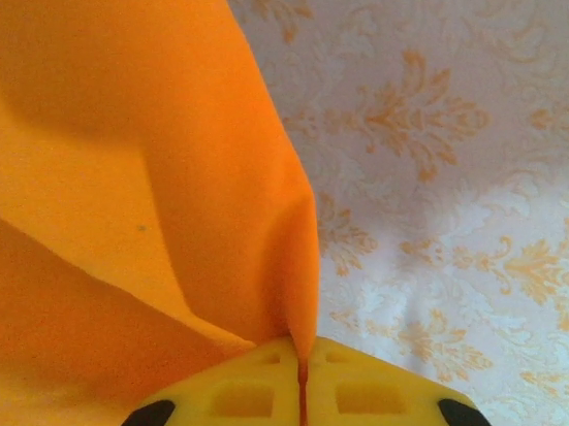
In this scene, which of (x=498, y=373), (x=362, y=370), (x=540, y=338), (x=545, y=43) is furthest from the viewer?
(x=498, y=373)

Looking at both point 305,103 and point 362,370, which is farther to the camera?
point 305,103

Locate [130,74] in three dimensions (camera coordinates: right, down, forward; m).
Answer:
(-0.053, -0.048, 0.141)

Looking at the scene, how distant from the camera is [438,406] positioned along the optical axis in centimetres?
6.1

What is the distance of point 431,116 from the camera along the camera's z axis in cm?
16.7

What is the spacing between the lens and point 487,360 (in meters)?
0.216

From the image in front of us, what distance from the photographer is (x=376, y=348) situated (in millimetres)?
272

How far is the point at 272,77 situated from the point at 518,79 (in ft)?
0.388

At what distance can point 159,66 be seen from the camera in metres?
0.141

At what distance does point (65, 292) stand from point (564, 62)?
0.188 metres

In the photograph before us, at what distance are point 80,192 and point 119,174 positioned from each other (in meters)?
0.015

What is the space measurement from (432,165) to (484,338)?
0.334ft

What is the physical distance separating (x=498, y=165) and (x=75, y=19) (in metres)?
0.165

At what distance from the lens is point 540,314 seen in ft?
0.598

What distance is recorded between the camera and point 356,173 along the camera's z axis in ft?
0.685

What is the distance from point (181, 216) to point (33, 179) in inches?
1.99

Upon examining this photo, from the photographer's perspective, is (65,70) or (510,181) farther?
(510,181)

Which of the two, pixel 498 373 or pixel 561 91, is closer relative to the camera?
pixel 561 91

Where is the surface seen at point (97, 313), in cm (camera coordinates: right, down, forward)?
(-6.7, 3.6, 14.8)

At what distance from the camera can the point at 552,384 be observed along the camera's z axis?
196mm

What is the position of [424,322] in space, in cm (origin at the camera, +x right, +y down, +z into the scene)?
(8.2, 6.4, 23.1)

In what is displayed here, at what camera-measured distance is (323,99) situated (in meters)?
0.199

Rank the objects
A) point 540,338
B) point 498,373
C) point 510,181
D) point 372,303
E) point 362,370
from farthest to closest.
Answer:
point 372,303
point 498,373
point 540,338
point 510,181
point 362,370
